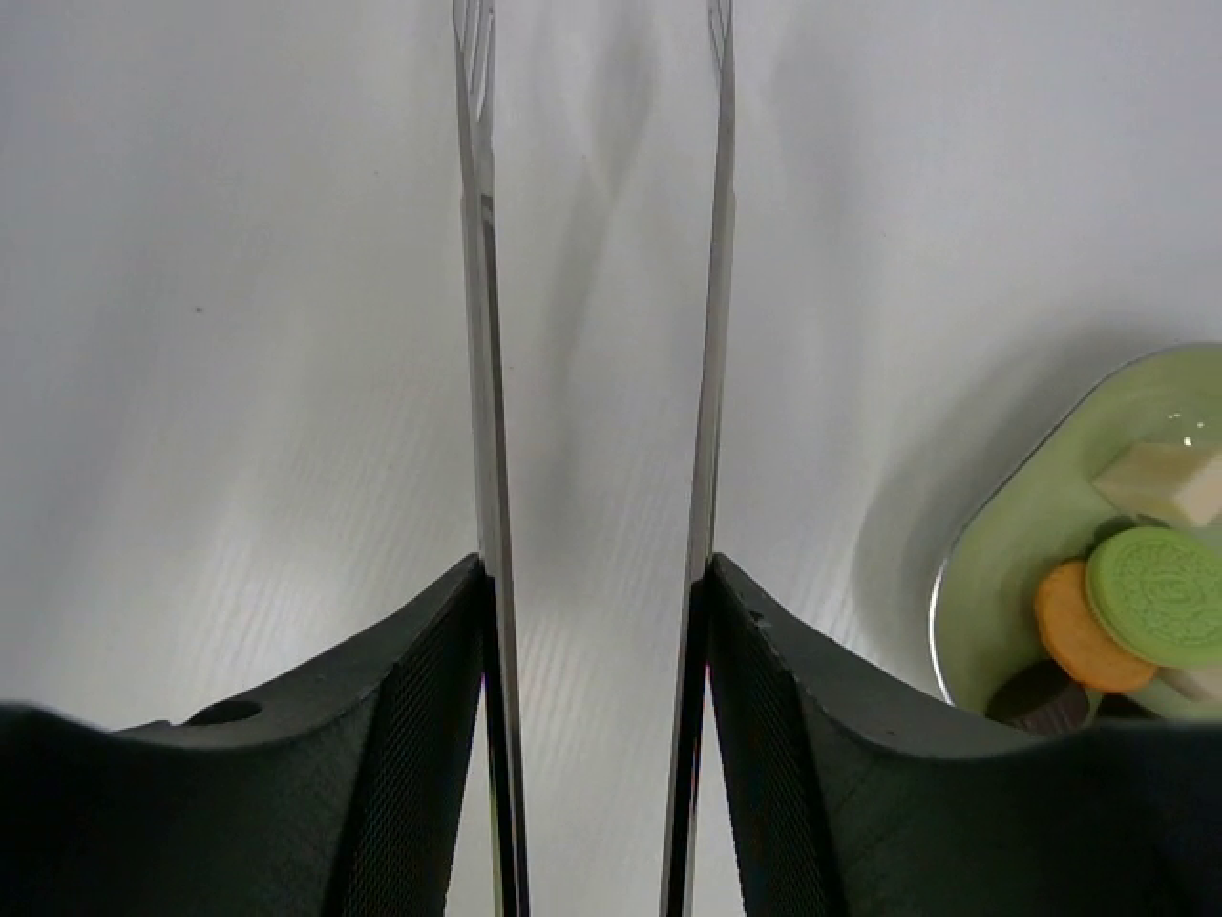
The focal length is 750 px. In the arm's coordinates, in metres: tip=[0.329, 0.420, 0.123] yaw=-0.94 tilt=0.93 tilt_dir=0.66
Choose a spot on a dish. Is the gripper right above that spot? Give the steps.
Dish: at (993, 554)
Where the gripper would land: (607, 541)
Error right in the image ≈ 0.126 m
Error up in the image ≈ -0.004 m
Image right, in the arm's axes = (cos(yaw), sin(yaw)) = (cos(-0.94), sin(-0.94)) = (0.590, -0.808)
Image up, in the arm's axes = (-sin(yaw), cos(yaw)) = (0.808, 0.590)
Move = error right × image right + error up × image up = 0.126 × (0.590, -0.808) + (-0.004) × (0.808, 0.590) = (0.071, -0.104) m
Goal = tip + move = (0.329, 0.420) + (0.071, -0.104) = (0.400, 0.316) m
Distance to move = √(0.071² + (-0.104)²) = 0.126 m
Lined up (within 0.02 m)? 0.126 ≥ 0.02, so no
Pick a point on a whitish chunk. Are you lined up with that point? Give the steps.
Whitish chunk: at (1169, 482)
Where the gripper would land: (607, 541)
Error right in the image ≈ 0.169 m
Error up in the image ≈ 0.019 m
Image right, in the arm's axes = (cos(yaw), sin(yaw)) = (cos(-0.94), sin(-0.94)) = (0.590, -0.808)
Image up, in the arm's axes = (-sin(yaw), cos(yaw)) = (0.808, 0.590)
Move = error right × image right + error up × image up = 0.169 × (0.590, -0.808) + 0.019 × (0.808, 0.590) = (0.115, -0.125) m
Goal = tip + move = (0.329, 0.420) + (0.115, -0.125) = (0.444, 0.295) m
Distance to move = √(0.115² + (-0.125)²) = 0.170 m
Lined up (within 0.02 m)? 0.170 ≥ 0.02, so no
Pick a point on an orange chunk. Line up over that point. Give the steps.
Orange chunk: at (1079, 627)
Where the gripper would land: (607, 541)
Error right in the image ≈ 0.147 m
Error up in the image ≈ -0.026 m
Image right, in the arm's axes = (cos(yaw), sin(yaw)) = (cos(-0.94), sin(-0.94)) = (0.590, -0.808)
Image up, in the arm's axes = (-sin(yaw), cos(yaw)) = (0.808, 0.590)
Move = error right × image right + error up × image up = 0.147 × (0.590, -0.808) + (-0.026) × (0.808, 0.590) = (0.066, -0.134) m
Goal = tip + move = (0.329, 0.420) + (0.066, -0.134) = (0.395, 0.286) m
Distance to move = √(0.066² + (-0.134)²) = 0.149 m
Lined up before the move (within 0.02 m)? 0.149 ≥ 0.02, so no
